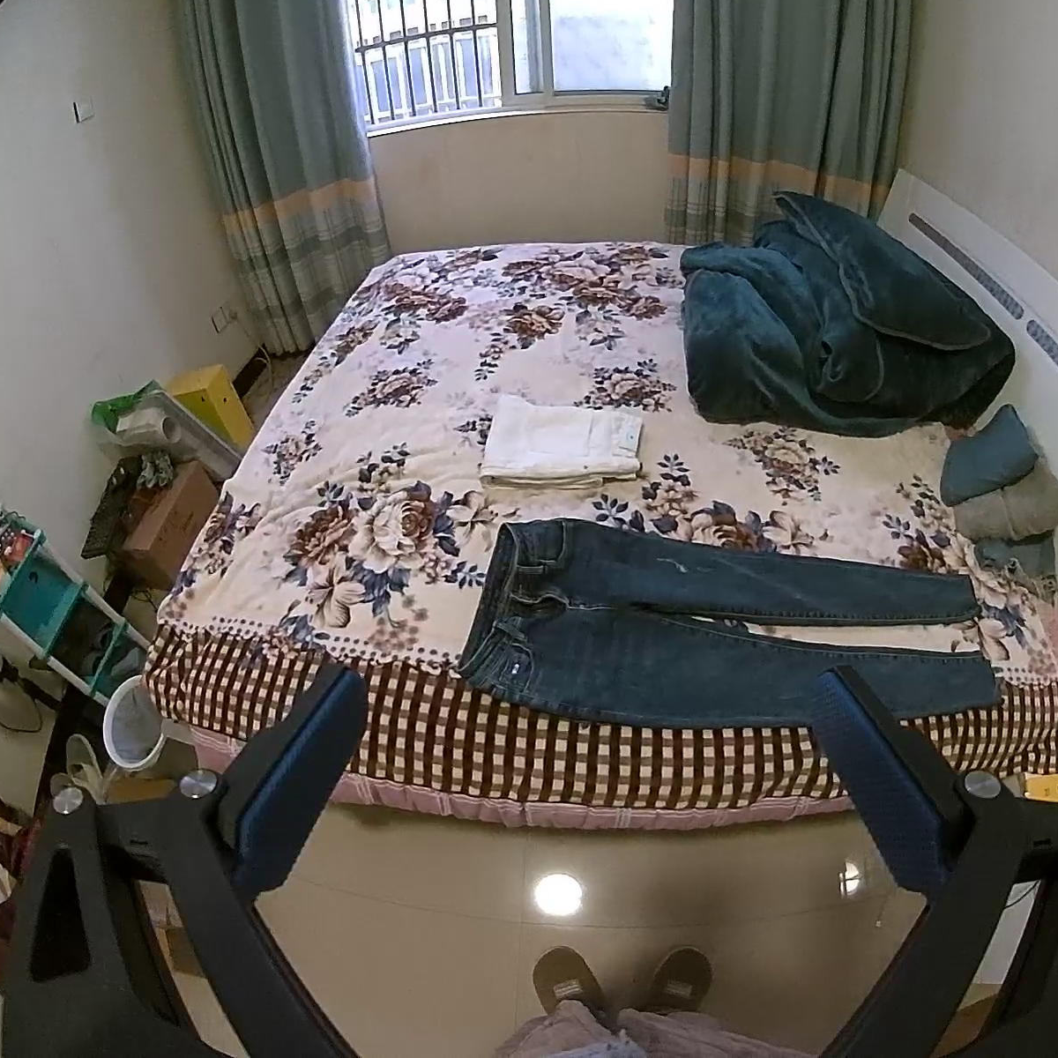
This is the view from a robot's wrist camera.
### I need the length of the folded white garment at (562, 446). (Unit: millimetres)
Around 286 millimetres

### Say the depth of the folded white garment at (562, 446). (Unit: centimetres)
Around 96.1 centimetres

